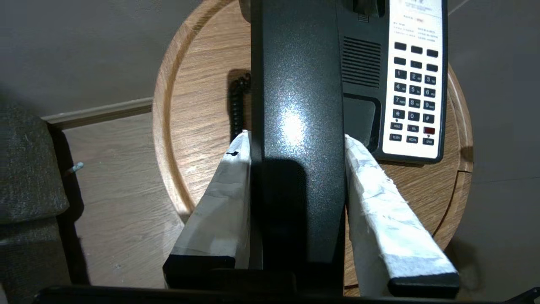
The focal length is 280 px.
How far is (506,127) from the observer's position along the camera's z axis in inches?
29.89

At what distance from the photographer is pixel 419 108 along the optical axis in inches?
12.03

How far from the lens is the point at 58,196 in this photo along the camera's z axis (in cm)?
60.5

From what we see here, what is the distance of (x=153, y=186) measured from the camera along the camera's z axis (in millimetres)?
800

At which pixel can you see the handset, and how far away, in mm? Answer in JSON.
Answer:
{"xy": [297, 126], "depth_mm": 92}

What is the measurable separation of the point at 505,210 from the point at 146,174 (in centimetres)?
109.2

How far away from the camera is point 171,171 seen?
0.261 m

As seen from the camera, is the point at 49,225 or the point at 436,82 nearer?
the point at 436,82

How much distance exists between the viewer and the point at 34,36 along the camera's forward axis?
429mm

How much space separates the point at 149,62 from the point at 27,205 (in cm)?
36.7

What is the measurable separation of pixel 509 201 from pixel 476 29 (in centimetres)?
50.9

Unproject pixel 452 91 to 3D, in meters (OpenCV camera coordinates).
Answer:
(0.249, -0.090, 0.375)

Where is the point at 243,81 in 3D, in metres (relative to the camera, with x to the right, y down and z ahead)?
(-0.030, -0.079, 0.287)

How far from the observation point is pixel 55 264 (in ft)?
1.890

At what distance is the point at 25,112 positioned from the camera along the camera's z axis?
0.575m

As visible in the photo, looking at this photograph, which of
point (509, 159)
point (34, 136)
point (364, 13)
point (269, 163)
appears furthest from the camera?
point (509, 159)

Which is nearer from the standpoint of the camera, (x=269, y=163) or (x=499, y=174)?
(x=269, y=163)

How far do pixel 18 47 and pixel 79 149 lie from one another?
39.3 cm
